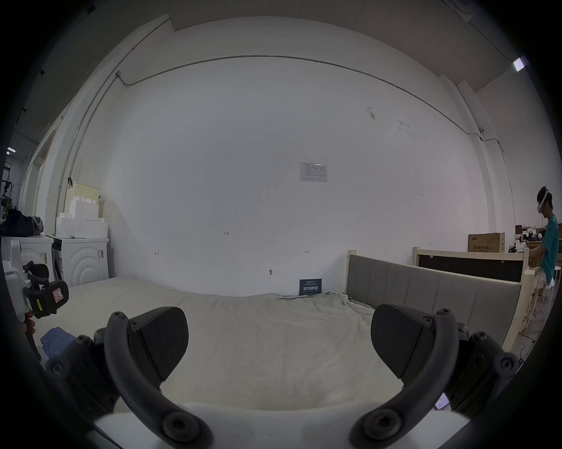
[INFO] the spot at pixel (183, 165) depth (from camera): 4.0 ft.
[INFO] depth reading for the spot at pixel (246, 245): 4.0 ft.
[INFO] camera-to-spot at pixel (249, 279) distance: 3.9 ft.
